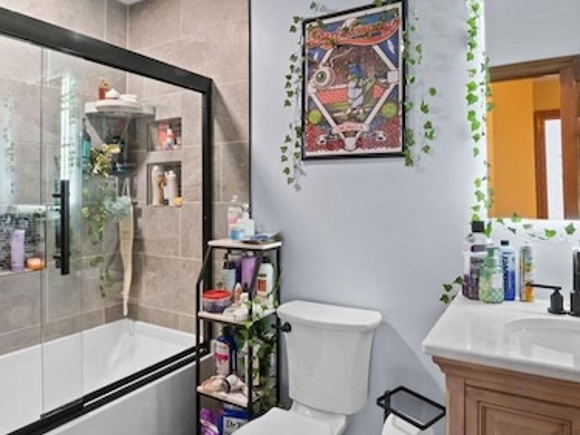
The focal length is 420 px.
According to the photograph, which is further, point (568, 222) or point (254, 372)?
point (254, 372)

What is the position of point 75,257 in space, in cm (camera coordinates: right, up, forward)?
(-105, -19, 210)

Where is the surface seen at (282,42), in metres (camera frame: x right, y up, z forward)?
(-0.04, 0.87, 2.06)

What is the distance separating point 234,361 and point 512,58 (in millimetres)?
1772

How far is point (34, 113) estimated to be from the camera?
209 centimetres

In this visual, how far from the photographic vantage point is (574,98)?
1460 mm

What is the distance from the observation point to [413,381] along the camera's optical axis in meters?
1.77

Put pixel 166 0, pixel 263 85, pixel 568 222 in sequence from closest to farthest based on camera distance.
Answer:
pixel 568 222, pixel 263 85, pixel 166 0

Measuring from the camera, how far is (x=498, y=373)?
1.07 metres

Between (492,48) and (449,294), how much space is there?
0.97m

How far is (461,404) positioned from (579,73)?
3.91 feet

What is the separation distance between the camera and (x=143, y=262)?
2.59m

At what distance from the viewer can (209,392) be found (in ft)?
6.50

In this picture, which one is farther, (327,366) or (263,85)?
(263,85)

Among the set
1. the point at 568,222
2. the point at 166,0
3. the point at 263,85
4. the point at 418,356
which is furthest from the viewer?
the point at 166,0

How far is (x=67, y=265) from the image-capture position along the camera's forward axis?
80.5 inches

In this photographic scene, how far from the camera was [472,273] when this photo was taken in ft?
4.97

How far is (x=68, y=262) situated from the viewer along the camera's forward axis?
2055 mm

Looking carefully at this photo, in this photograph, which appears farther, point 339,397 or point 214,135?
point 214,135

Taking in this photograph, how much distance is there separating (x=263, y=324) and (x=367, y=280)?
53cm

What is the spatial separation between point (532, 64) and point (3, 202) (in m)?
2.43

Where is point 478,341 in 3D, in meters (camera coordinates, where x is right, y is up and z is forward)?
(0.51, -0.33, 1.14)

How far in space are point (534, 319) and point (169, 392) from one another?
160 centimetres
